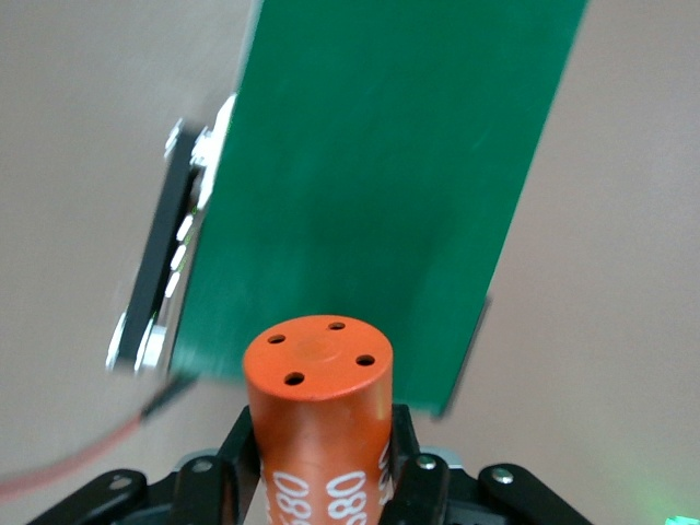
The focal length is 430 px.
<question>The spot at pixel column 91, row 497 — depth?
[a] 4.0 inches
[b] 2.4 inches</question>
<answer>a</answer>
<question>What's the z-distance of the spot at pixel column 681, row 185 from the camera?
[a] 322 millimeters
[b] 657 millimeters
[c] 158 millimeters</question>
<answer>a</answer>
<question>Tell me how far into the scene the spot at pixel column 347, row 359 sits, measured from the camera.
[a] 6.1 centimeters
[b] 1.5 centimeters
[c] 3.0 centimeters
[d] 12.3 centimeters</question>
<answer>d</answer>
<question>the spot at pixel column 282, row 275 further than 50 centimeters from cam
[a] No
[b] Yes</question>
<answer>a</answer>
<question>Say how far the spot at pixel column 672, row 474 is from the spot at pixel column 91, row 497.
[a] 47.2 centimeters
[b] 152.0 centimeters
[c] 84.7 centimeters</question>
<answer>a</answer>
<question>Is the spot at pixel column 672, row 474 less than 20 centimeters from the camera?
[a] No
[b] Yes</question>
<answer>a</answer>
